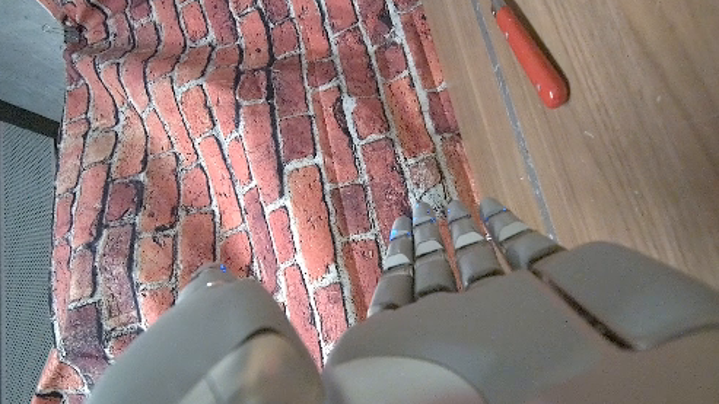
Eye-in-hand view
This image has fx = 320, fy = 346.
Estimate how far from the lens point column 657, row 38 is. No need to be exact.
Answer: 12 cm
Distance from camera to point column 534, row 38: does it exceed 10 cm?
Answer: yep
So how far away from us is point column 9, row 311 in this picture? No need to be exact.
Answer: 112 cm
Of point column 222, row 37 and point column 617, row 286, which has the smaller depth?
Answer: point column 617, row 286
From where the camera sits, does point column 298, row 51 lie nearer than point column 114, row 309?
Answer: nope
